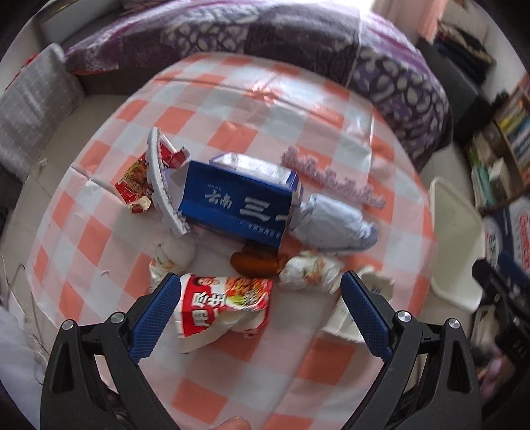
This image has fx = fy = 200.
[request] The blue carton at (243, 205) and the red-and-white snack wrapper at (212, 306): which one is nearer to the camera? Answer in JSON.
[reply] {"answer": "red-and-white snack wrapper"}
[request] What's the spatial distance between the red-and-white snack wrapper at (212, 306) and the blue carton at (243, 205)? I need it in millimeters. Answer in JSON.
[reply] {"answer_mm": 90}
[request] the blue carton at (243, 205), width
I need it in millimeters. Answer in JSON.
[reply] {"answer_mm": 58}
